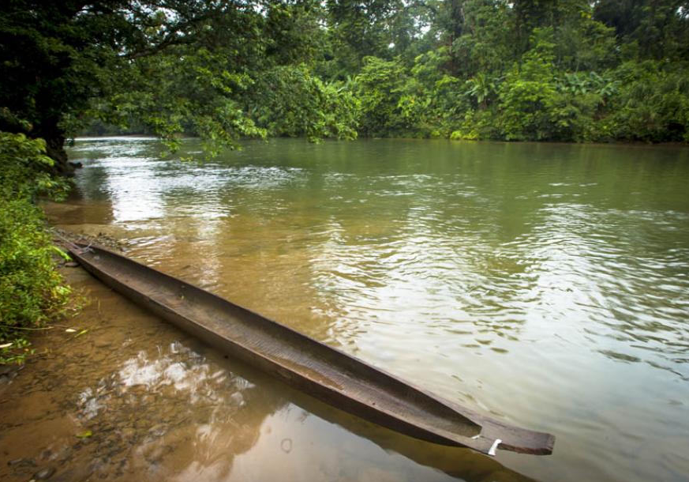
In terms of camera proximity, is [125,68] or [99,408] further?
[125,68]

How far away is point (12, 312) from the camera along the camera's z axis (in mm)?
3445

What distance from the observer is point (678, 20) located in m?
28.0

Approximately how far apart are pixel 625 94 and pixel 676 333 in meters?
28.4

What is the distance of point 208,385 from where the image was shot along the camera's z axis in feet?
11.0

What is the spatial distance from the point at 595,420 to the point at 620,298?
2.53m

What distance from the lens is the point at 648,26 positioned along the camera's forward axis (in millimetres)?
28986

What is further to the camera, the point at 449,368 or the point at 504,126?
the point at 504,126

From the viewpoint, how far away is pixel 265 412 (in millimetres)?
3066

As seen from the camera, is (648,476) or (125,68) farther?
(125,68)

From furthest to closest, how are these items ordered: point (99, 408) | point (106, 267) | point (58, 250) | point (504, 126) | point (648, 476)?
point (504, 126), point (106, 267), point (58, 250), point (99, 408), point (648, 476)

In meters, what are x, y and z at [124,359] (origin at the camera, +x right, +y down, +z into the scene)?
(-2.02, 1.08, 3.69)

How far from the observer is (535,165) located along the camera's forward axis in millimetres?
17688

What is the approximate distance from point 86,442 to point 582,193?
12.6m

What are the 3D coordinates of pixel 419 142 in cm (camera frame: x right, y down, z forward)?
(623, -817, 3370)

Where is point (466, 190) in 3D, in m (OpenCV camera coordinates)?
(3.72, -1.53, 12.42)

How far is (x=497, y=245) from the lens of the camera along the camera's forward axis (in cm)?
703

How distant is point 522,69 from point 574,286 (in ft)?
107

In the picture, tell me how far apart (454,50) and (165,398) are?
41.6m

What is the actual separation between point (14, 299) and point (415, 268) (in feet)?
15.3

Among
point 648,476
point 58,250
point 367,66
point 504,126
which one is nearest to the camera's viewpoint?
point 648,476

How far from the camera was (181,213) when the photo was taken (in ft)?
32.1

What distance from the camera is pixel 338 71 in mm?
42609
